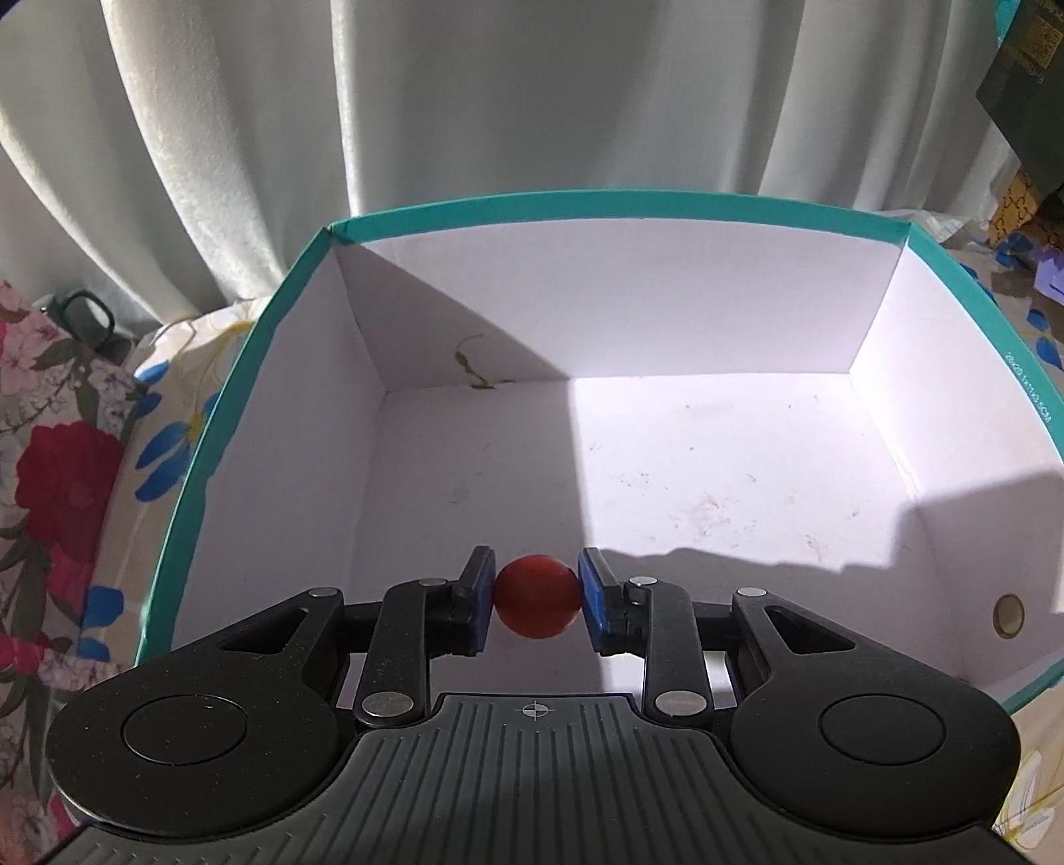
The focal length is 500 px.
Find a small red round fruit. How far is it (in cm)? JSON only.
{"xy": [536, 597], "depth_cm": 12.8}
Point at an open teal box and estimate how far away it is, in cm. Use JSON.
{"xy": [619, 201], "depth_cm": 18.8}
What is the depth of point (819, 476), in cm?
22.1
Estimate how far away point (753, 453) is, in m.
0.23
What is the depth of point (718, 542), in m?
0.21
